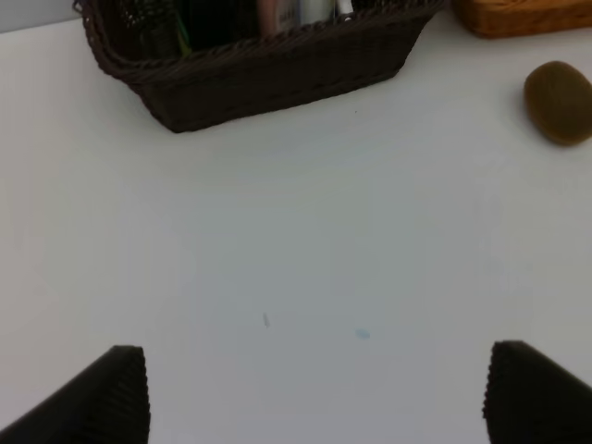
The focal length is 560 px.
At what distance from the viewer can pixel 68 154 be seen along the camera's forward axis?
48.8 centimetres

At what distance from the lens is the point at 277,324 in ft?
1.38

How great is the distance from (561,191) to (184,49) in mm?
346

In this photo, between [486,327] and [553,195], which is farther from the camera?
[553,195]

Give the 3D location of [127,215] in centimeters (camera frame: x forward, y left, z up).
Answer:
(46.2, 14.3, 0.9)

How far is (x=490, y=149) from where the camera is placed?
50.2 centimetres

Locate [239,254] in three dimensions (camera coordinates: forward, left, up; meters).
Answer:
(0.447, 0.049, -0.023)

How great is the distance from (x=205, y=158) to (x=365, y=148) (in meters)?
0.14

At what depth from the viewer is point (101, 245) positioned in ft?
1.47

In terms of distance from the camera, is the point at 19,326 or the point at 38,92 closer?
the point at 19,326

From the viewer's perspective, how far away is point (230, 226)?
1.506ft

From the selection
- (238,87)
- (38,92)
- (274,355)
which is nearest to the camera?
(274,355)

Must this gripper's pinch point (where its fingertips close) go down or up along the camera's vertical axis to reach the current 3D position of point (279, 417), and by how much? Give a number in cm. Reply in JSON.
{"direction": "down", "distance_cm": 10.2}

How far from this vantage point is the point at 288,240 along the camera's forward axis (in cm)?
45.4

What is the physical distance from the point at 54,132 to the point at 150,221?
12.8 centimetres

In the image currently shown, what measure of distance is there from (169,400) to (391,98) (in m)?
0.33

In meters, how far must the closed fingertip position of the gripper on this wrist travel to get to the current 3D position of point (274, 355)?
0.29

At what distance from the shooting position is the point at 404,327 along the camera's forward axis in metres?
0.42

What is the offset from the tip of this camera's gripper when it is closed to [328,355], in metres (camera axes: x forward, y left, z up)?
(0.287, -0.017, -0.065)

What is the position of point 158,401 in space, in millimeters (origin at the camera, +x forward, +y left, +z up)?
(393, 99, -122)

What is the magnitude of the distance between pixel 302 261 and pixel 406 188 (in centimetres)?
11.3

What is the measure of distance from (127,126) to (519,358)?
1.496ft

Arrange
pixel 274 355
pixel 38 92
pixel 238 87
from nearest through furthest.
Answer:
pixel 274 355
pixel 238 87
pixel 38 92

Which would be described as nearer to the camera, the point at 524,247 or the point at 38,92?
the point at 524,247

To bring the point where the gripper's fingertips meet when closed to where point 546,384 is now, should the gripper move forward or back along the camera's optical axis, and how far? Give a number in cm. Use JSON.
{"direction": "back", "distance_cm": 2.5}

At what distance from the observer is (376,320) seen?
0.42 m

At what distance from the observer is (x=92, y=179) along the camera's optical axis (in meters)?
0.48
